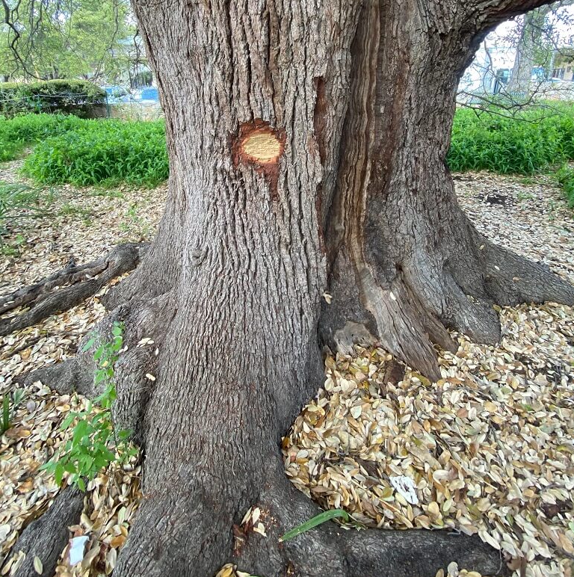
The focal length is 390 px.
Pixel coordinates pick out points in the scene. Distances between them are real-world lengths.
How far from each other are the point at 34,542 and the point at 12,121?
10.8m

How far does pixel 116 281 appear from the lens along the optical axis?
2.83 metres

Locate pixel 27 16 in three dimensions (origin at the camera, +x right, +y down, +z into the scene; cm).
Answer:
(-321, -336, 479)

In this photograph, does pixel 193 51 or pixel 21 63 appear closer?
pixel 193 51

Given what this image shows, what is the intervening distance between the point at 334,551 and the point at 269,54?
1782 millimetres

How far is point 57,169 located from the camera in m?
5.59

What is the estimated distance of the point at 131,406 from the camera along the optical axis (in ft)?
5.79

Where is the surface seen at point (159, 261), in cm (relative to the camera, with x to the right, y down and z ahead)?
(-76, -16, 232)

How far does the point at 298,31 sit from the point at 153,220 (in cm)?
315

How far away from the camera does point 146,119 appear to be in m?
11.3

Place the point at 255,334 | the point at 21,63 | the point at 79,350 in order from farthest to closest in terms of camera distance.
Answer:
1. the point at 21,63
2. the point at 79,350
3. the point at 255,334

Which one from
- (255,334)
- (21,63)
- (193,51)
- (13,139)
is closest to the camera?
(193,51)

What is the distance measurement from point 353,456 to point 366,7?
1864 mm

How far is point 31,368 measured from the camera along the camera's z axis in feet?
7.33

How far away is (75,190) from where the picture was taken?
5.27 meters

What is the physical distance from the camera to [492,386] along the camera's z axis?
197cm

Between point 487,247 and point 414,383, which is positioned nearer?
point 414,383

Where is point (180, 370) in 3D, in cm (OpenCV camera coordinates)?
(-48, 37, 176)

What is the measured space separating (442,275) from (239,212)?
123 centimetres

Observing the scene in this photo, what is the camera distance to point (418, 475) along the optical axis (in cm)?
162

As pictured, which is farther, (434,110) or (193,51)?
(434,110)

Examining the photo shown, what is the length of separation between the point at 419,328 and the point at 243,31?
5.16ft

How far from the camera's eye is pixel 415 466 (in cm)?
165
